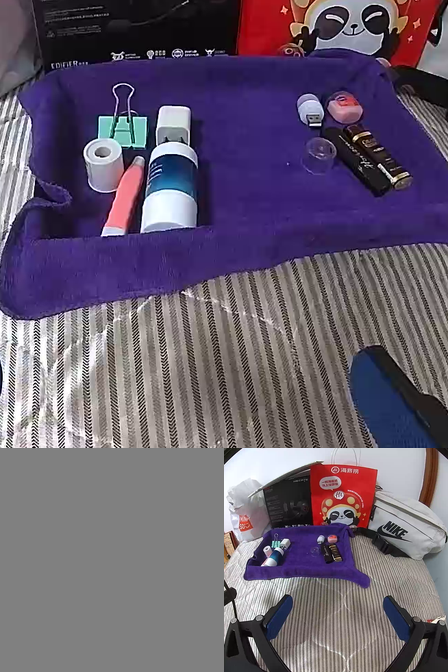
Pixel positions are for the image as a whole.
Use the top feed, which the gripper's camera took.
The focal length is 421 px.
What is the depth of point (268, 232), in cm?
25.5
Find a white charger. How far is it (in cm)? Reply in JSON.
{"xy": [173, 123], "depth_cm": 32.9}
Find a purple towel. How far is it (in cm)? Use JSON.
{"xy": [252, 226], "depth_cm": 25.7}
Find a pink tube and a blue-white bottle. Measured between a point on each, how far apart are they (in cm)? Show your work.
Pink tube: pixel (123, 206), depth ~ 29.2 cm
Blue-white bottle: pixel (171, 187), depth ~ 27.4 cm
Gap in the image plane ~ 3.6 cm
Depth gap = 29.2 - 27.4 = 1.8 cm
Total distance = sqrt(gap in the image plane**2 + depth gap**2) = sqrt(3.6**2 + 1.8**2) = 4.0 cm
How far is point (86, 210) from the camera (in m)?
0.305
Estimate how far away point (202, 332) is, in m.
0.254
